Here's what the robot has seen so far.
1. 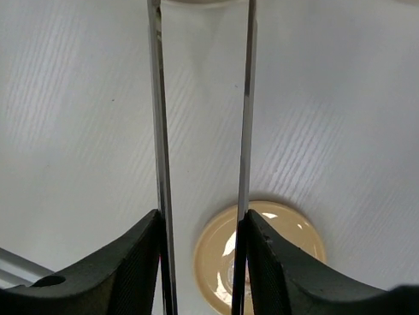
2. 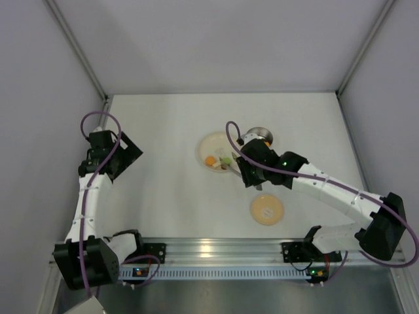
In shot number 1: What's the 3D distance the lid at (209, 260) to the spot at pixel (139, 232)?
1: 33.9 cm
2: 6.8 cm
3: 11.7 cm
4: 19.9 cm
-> 4
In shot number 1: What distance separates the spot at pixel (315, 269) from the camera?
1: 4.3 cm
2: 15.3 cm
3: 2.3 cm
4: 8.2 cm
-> 4
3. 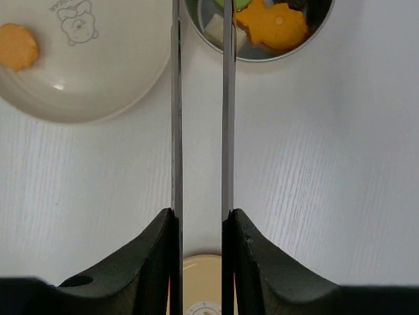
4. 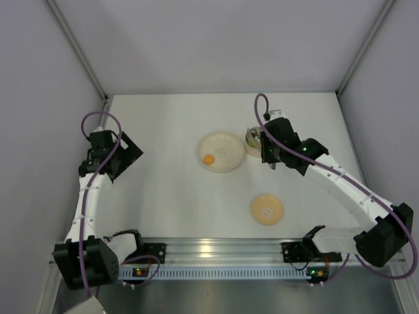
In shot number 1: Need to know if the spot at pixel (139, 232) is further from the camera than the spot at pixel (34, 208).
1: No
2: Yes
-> 1
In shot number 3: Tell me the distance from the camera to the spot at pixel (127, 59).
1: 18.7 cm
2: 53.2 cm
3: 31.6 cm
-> 3
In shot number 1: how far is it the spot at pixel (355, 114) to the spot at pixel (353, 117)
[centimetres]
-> 0.3 cm.
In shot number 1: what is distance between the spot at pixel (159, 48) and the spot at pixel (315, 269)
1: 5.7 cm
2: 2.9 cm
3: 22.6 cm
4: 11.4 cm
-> 3
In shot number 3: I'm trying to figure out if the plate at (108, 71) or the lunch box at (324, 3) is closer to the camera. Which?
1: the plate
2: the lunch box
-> 2
